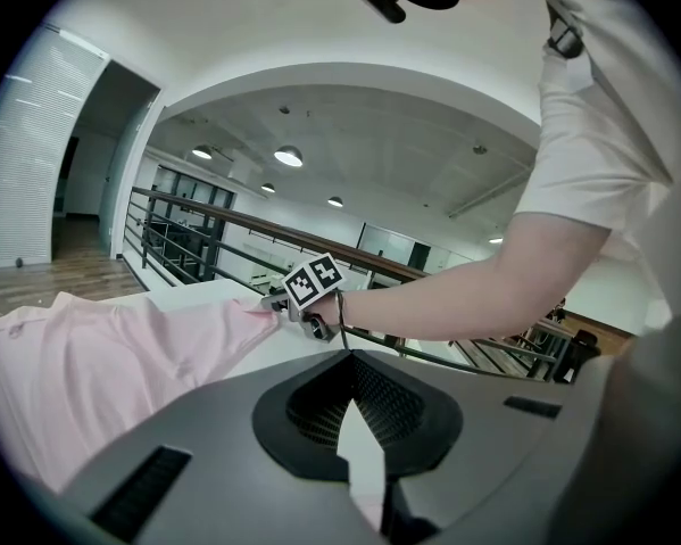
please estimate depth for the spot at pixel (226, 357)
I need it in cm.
About 24.7 cm.
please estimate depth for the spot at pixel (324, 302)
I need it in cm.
About 32.0 cm.
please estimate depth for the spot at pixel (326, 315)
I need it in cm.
About 32.5 cm.
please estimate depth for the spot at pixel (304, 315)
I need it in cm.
About 34.2 cm.
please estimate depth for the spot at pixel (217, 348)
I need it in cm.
About 25.5 cm.
